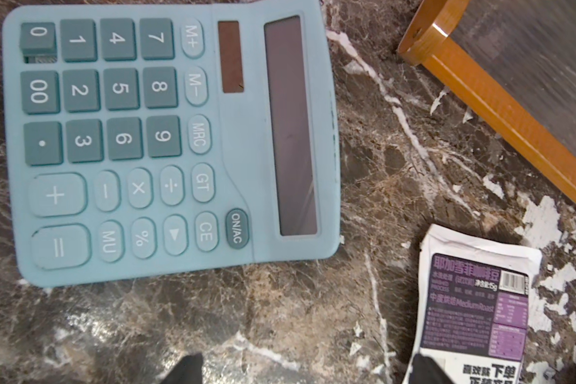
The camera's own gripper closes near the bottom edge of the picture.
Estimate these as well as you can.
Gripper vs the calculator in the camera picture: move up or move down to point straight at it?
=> up
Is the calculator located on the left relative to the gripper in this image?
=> yes
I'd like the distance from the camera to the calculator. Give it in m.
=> 0.148 m
